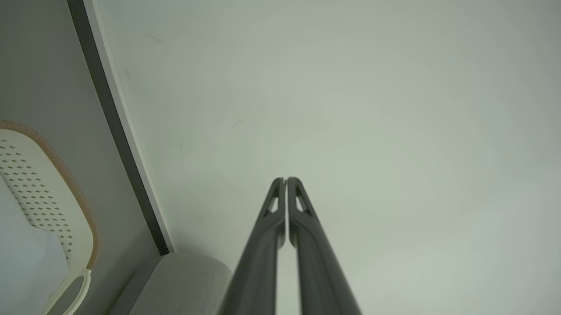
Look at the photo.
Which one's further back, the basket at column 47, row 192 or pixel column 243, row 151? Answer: Pixel column 243, row 151
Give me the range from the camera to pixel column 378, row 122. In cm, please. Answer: 57.8 centimetres
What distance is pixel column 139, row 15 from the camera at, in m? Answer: 0.467 metres
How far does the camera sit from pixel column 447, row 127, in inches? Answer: 22.5 inches
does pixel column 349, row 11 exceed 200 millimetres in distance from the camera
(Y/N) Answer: Y
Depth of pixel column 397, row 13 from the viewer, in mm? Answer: 458 millimetres
